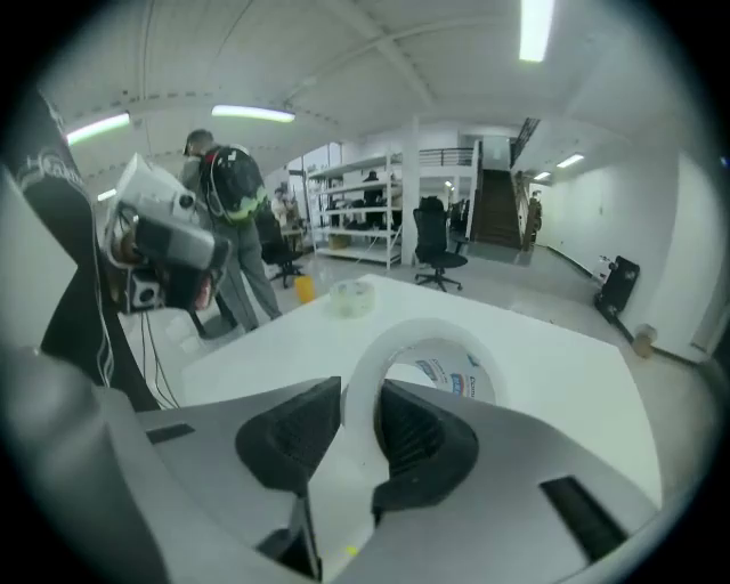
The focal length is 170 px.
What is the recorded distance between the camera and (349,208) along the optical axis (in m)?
2.599

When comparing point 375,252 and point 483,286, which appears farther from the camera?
point 375,252

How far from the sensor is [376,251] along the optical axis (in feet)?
9.658

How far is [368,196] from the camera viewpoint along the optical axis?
2.605 metres

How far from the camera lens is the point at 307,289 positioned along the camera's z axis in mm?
1662

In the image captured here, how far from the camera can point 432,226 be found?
181.0cm

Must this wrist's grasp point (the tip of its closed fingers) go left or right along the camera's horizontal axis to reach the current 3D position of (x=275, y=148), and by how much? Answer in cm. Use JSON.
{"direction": "left", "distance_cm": 180.6}

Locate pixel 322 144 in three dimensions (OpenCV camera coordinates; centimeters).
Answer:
(-83.6, -287.9, 270.5)

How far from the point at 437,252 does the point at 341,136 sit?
2.752 m

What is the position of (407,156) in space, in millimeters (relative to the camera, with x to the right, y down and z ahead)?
(614, -1939, 2068)

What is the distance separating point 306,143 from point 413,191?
92.26 inches

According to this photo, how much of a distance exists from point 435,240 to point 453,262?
1.223ft

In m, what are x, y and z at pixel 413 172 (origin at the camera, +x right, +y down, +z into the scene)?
(0.702, -1.722, 2.158)

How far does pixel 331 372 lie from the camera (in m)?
0.241

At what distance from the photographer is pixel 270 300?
1198 millimetres

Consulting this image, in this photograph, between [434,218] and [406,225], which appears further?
[406,225]

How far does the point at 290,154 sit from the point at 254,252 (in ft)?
11.320

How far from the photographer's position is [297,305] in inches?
70.25

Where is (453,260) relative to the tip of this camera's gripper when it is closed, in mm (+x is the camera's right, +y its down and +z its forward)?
(940, -379, 1581)

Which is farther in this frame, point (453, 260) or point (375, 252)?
point (375, 252)

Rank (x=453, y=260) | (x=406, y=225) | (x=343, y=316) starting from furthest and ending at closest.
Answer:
(x=406, y=225)
(x=453, y=260)
(x=343, y=316)

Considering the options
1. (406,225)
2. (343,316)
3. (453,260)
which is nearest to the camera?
(343,316)

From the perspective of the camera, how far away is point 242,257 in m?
0.979

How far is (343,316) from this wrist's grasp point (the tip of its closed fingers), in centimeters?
25.1

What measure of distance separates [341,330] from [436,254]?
5.888 feet

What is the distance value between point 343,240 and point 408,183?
5.241 feet
